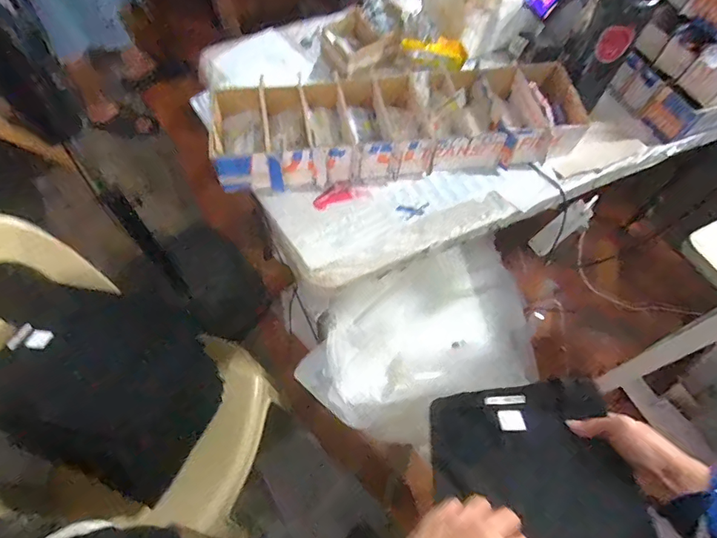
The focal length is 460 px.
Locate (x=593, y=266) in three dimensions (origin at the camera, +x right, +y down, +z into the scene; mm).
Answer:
(774, -7, 1503)

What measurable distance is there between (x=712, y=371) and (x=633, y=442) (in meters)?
0.760

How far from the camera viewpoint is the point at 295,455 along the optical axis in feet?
4.291

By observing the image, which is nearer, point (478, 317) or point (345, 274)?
point (345, 274)

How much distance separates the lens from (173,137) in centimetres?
195.1

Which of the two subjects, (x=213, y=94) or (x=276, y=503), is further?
(x=276, y=503)

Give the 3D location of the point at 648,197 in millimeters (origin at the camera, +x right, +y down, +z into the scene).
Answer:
(957, -235, 1509)

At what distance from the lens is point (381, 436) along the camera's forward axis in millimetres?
1026

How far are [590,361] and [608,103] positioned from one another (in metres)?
0.904

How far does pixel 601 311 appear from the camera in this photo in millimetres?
1617

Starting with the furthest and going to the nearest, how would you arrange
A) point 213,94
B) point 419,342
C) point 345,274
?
point 419,342 > point 213,94 > point 345,274

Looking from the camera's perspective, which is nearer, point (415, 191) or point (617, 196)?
point (415, 191)

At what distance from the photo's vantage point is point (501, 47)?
3.109 feet

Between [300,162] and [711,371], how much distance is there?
3.433 ft

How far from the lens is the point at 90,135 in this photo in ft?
5.446

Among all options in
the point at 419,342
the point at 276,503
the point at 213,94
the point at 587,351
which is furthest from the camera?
the point at 587,351

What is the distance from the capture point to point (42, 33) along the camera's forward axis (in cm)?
149.4

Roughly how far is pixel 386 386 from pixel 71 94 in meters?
1.499

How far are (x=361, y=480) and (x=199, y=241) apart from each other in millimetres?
1036

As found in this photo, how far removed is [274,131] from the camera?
2.702 ft

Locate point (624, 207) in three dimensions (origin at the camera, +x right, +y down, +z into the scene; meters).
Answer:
(0.917, -0.212, 1.576)

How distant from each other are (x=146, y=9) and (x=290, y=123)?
1351 mm

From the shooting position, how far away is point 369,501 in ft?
4.167
